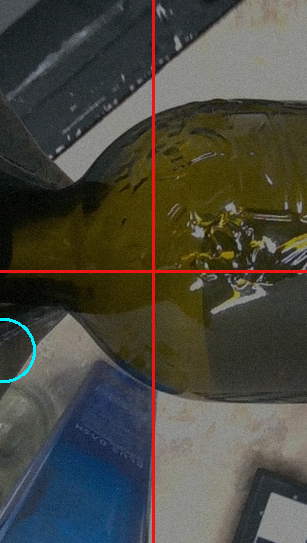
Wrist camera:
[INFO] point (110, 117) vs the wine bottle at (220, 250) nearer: the wine bottle at (220, 250)
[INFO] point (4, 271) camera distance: 10.6 cm
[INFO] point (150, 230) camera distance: 9.4 cm
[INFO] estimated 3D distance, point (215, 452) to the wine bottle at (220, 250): 33.0 cm
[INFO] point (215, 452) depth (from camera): 38.2 cm
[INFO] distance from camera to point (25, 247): 10.4 cm
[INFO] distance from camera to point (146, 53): 36.5 cm
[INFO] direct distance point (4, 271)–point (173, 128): 5.2 cm
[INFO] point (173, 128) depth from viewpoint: 10.1 cm
